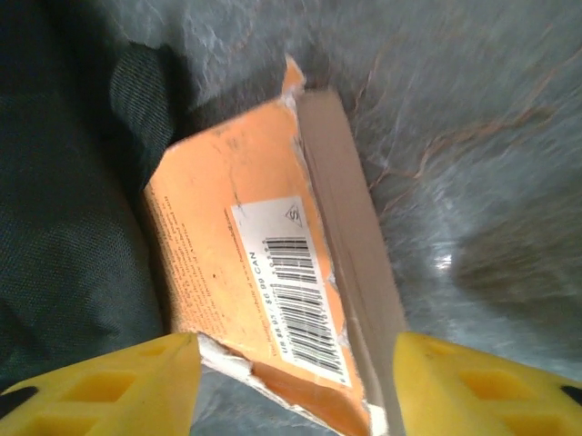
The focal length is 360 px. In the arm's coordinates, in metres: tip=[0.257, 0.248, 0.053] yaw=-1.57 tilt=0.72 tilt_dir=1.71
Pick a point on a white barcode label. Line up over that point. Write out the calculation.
White barcode label: at (296, 291)
Going straight down, the gripper lands at: (320, 325)
Error right in the image ≈ -0.009 m
Error up in the image ≈ 0.006 m
Image right, in the arm's axes = (cos(yaw), sin(yaw)) = (cos(-1.57), sin(-1.57)) = (0.001, -1.000)
Image up, in the arm's axes = (-sin(yaw), cos(yaw)) = (1.000, 0.001)
Move = error right × image right + error up × image up = -0.009 × (0.001, -1.000) + 0.006 × (1.000, 0.001) = (0.006, 0.009) m
New position = tip + move = (0.257, 0.248) + (0.006, 0.009) = (0.263, 0.257) m
Distance to move = √(0.006² + 0.009²) = 0.011 m
Already lined up (within 0.02 m)? 0.011 < 0.02, so yes
